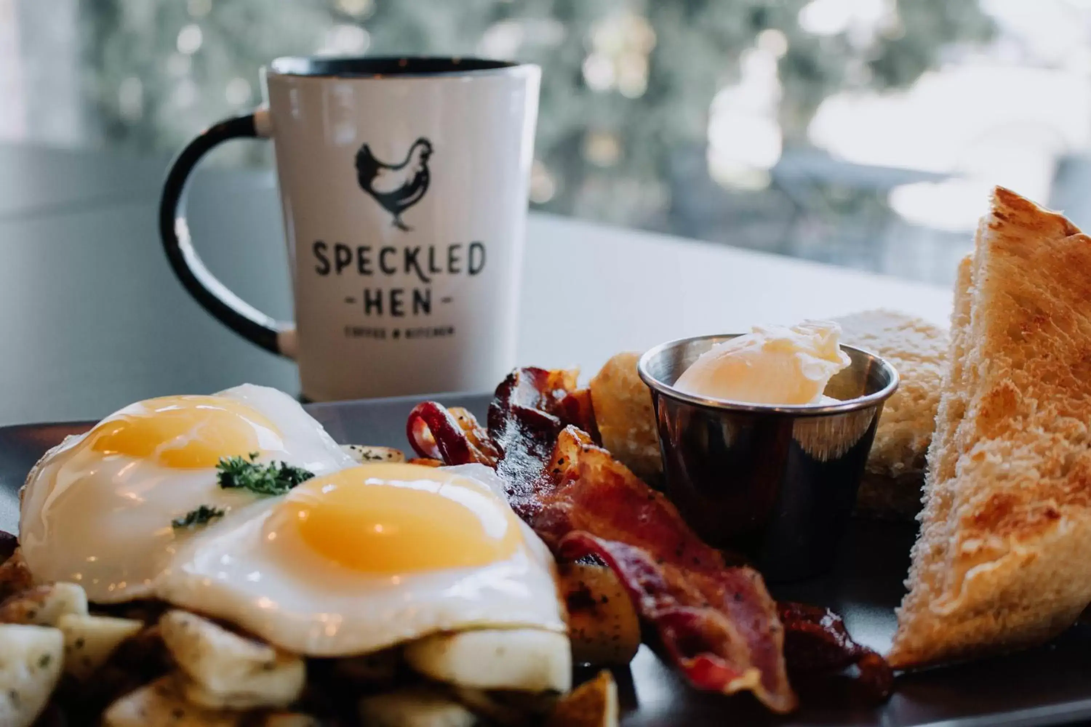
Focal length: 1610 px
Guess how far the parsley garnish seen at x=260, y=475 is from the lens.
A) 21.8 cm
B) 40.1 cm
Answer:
B
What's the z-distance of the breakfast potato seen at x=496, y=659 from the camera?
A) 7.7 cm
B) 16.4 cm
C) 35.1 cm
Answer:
C
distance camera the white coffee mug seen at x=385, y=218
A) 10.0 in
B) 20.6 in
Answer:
B
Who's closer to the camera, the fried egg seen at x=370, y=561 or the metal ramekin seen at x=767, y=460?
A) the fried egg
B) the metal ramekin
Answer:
A
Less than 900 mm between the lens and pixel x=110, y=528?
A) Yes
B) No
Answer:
A
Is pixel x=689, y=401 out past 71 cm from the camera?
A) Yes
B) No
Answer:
B
